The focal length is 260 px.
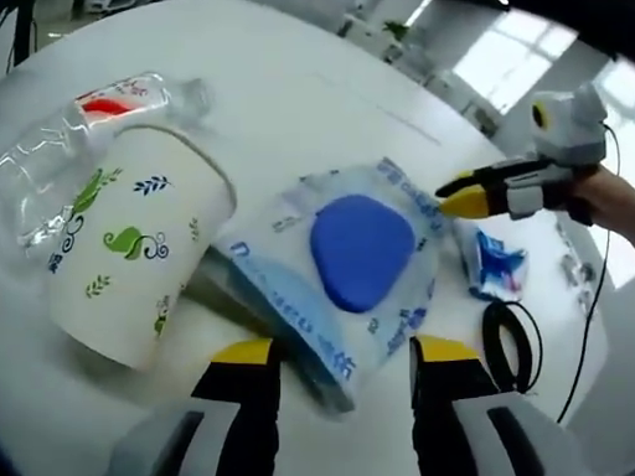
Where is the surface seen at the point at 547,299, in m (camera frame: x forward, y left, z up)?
(0.355, -0.444, -0.127)

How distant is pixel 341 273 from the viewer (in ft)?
0.53

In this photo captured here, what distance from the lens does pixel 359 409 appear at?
12.4 cm

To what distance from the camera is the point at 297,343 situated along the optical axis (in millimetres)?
120

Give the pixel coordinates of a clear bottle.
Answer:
(68, 146)

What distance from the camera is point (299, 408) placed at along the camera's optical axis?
11.2 centimetres

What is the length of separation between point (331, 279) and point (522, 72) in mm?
3807

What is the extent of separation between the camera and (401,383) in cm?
14.4

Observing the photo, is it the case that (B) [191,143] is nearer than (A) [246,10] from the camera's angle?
Yes

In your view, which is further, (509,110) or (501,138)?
(509,110)

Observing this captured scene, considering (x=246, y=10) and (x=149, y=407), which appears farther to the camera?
(x=246, y=10)

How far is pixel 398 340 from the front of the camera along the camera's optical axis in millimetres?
154

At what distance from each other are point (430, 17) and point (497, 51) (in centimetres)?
209.8

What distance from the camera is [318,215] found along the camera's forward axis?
180 millimetres

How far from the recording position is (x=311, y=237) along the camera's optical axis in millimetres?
168

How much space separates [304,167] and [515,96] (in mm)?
3520

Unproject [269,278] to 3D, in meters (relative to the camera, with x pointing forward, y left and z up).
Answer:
(0.132, 0.025, -0.021)

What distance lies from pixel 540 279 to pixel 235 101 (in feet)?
1.95
